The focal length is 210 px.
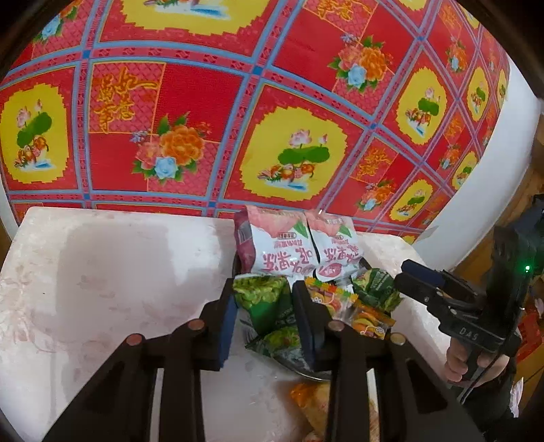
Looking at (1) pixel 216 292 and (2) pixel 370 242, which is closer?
(1) pixel 216 292

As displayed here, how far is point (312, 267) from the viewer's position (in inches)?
7.16

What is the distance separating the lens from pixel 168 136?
154 mm

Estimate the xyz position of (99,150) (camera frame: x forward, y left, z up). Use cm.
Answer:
(13.5, 15.0, 7.4)

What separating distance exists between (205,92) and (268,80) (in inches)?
2.07

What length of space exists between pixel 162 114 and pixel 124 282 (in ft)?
0.450

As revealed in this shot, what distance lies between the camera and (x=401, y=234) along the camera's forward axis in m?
0.430

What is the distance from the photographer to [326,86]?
152 millimetres

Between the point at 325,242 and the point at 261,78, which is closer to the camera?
the point at 261,78

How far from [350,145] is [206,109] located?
0.528 feet

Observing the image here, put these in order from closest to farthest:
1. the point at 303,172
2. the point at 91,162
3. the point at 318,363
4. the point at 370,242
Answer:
the point at 318,363
the point at 91,162
the point at 303,172
the point at 370,242

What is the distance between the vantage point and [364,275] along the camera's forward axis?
0.188m

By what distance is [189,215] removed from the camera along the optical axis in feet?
0.682

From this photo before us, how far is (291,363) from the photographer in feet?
0.392

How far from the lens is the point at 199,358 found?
2.45 inches

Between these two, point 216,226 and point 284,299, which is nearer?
point 284,299

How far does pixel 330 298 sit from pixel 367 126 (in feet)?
0.619

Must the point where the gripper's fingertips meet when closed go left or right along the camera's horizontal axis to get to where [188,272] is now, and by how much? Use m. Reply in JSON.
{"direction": "left", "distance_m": 0.062}

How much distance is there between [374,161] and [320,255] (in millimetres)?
157

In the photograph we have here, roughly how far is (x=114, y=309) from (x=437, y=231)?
2.649 ft

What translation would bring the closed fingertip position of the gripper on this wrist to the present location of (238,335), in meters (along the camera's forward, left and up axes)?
(0.009, 0.018, -0.042)

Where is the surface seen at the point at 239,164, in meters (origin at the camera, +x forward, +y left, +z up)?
(0.198, 0.023, 0.066)

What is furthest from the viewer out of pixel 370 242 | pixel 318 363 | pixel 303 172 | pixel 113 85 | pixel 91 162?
pixel 370 242

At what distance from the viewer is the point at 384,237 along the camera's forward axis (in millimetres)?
340

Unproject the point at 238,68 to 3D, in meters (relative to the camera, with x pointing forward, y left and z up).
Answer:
(0.126, 0.020, 0.129)

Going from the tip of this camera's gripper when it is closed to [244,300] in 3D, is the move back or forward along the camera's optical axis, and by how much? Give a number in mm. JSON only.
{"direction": "back", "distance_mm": 22}

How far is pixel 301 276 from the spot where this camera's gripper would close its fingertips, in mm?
56
